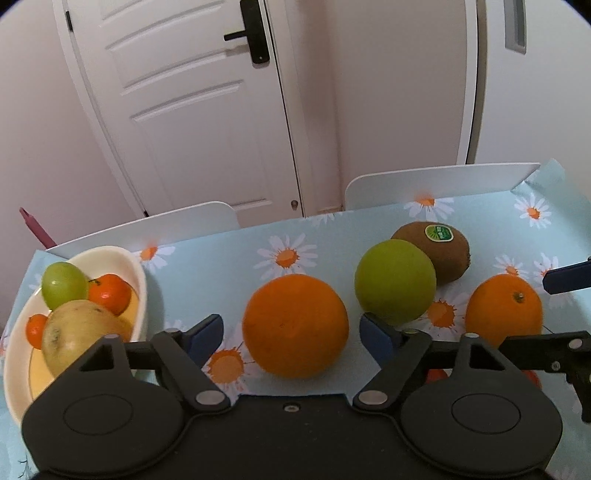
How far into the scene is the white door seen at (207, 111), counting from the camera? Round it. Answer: approx. 37 inches
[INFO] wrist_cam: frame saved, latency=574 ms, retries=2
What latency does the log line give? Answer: The log line gives a latency of 574 ms.
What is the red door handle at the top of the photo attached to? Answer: The handle is black, on a white door.
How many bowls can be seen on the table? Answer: There is one bowl on the table.
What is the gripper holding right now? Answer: Nothing, its jaws are open.
